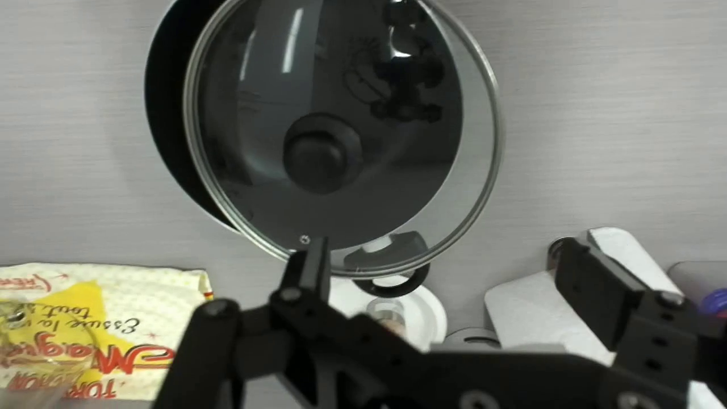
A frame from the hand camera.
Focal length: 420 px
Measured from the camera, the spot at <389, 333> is 9.5 centimeters away.
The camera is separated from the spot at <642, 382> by 7.9 centimeters.
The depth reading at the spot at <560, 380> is 8.9 centimeters.
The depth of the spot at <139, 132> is 42.7 centimeters.
